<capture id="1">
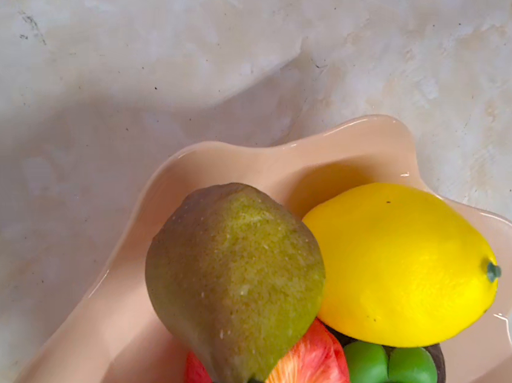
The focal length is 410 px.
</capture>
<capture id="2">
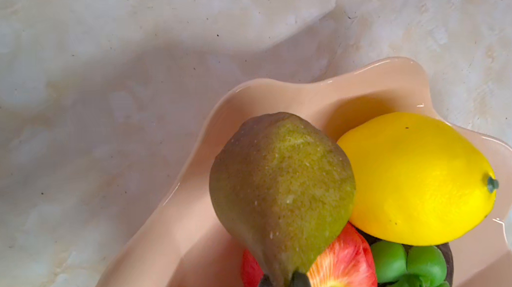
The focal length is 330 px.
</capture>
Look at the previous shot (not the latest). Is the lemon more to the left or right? right
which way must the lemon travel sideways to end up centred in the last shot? left
